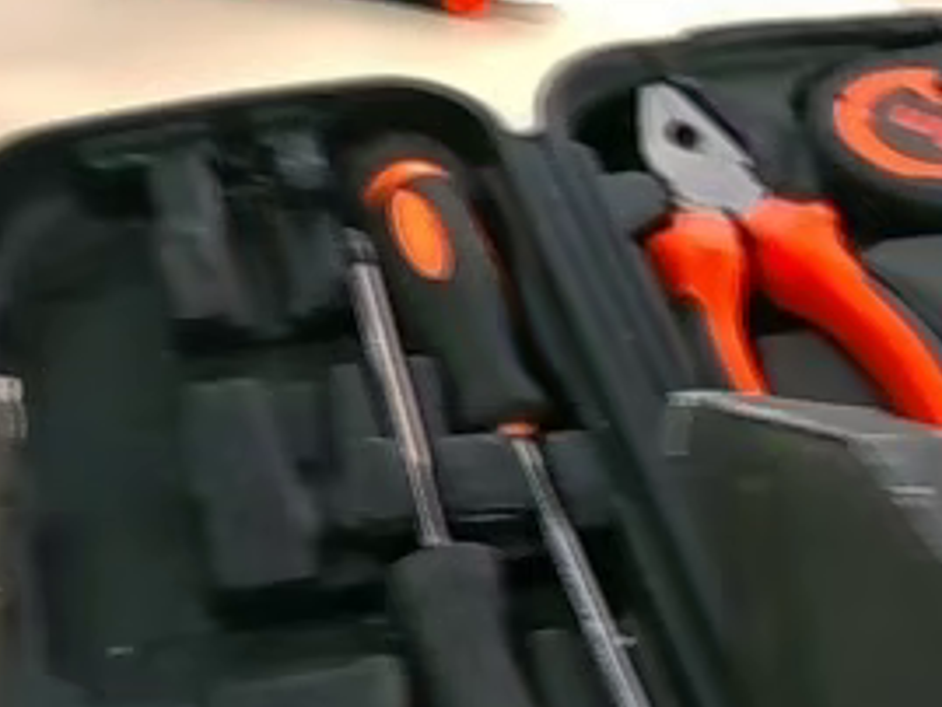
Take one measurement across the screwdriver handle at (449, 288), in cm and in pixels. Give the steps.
Real size: about 2.5 cm
Endpoints: (396, 308), (498, 271)
Size in the image = sqrt((498 - 396)^2 + (308 - 271)^2) = 109 px
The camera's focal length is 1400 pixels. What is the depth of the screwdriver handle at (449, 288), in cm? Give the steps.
Depth = focal length * real size / size in the image = 1400 * 2.5 / 109 = 32.1 cm
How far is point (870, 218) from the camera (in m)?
0.327
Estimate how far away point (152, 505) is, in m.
0.298
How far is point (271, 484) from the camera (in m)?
0.279
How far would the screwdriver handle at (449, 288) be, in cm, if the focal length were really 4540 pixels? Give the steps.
Depth = focal length * real size / size in the image = 4540 * 2.5 / 109 = 104.1 cm
